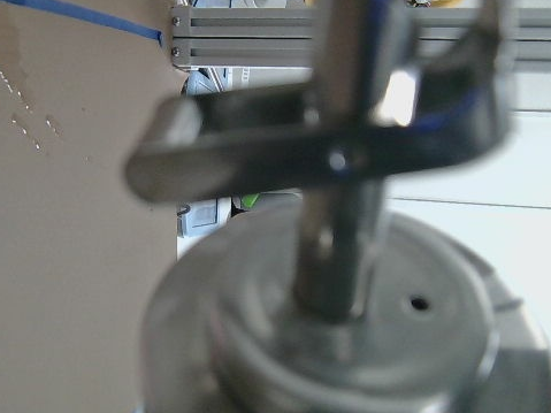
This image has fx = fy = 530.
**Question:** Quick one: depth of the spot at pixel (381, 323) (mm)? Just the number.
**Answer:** 130

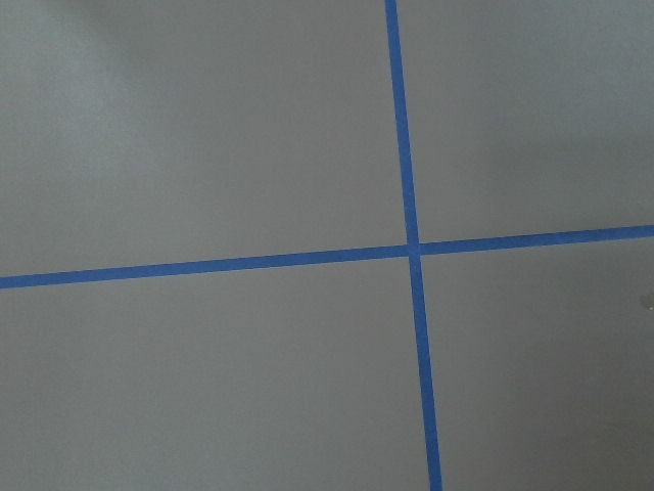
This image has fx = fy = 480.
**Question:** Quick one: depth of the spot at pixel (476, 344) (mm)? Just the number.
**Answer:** 390

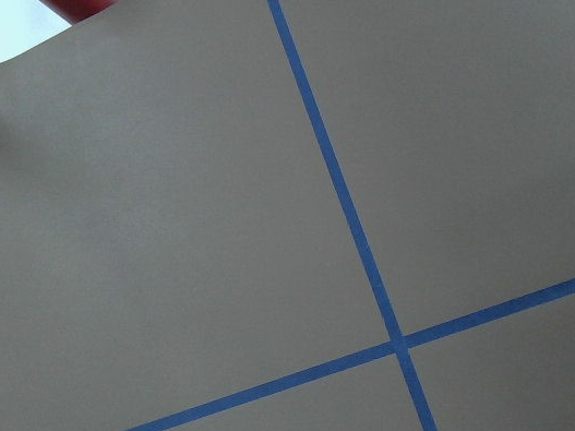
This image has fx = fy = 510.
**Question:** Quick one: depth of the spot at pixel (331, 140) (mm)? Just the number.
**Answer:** 434

